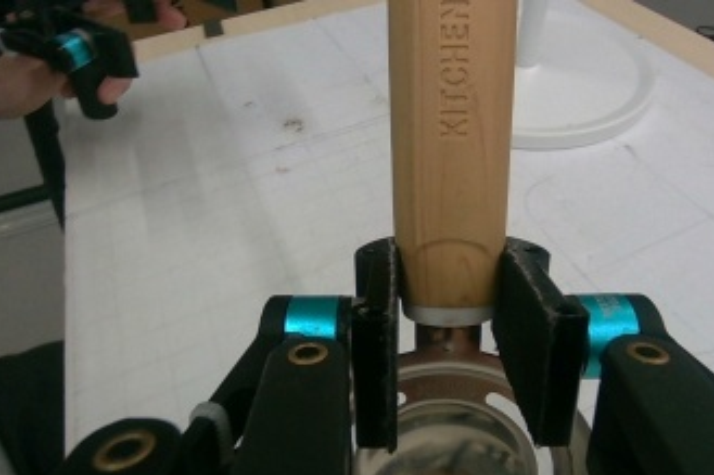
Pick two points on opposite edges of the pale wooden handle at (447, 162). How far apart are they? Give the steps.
True span ≈ 2.4 cm
Opposite edges: (393, 162), (508, 162)
Apparent span = 508 - 393 = 115 px
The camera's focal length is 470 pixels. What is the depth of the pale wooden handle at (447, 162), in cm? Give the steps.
Depth = focal length × true span / apparent span = 470 × 2.4 / 115 = 9.8 cm
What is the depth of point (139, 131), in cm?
37.6
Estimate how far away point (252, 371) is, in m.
0.071
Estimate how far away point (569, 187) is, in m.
0.310
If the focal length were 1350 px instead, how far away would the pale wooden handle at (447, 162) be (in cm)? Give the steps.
Depth = focal length × true span / apparent span = 1350 × 2.4 / 115 = 28.2 cm
